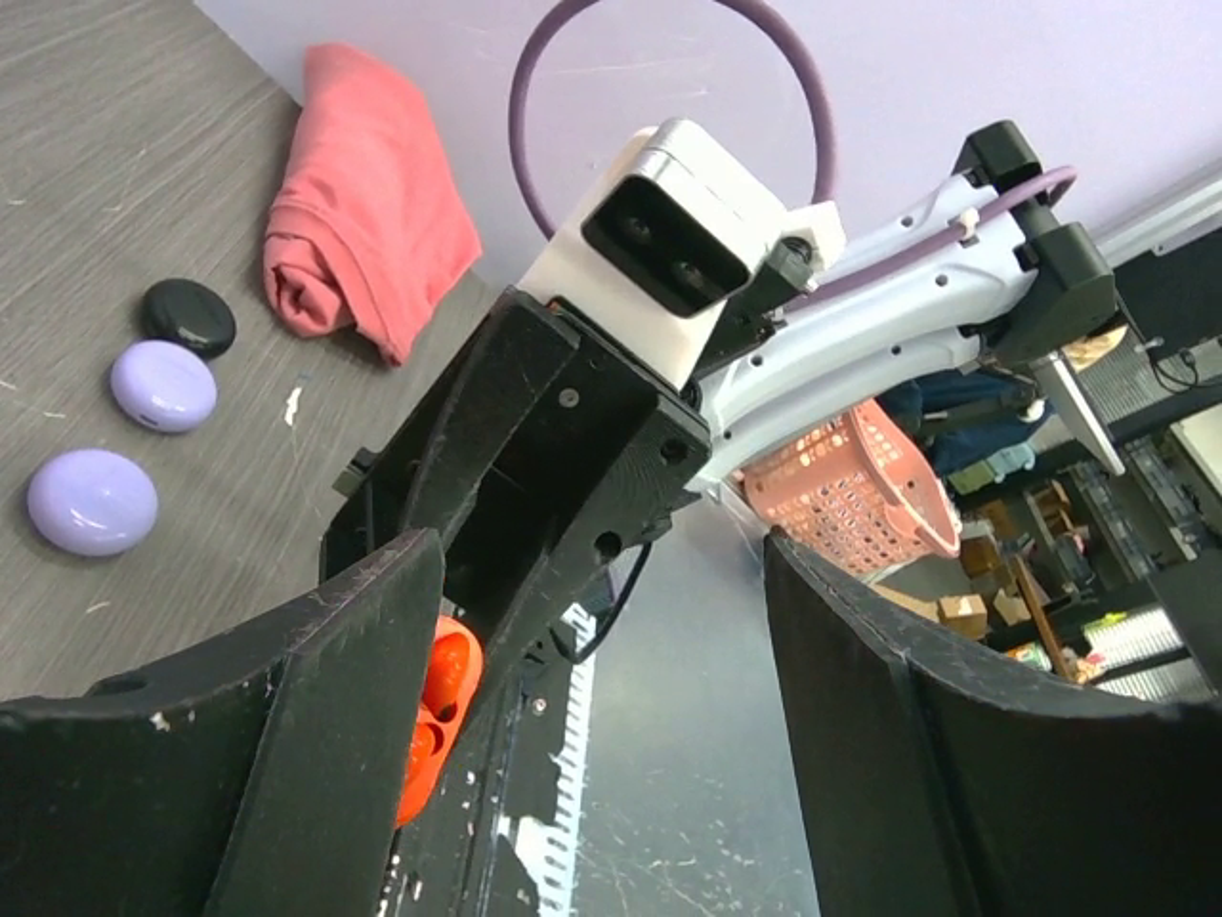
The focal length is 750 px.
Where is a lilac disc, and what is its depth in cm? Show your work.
Pixel: (90, 501)
Endpoints: (92, 449), (92, 556)
Span in the image = 556 - 449 = 107 px
Real span: about 4.8 cm
Distance from the camera = focal length * real span / span in the image = 750 * 4.8 / 107 = 33.6 cm
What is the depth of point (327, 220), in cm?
49.7
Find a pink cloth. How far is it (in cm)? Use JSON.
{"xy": [371, 239], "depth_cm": 51.9}
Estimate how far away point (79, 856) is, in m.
0.052
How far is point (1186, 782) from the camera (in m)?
0.045
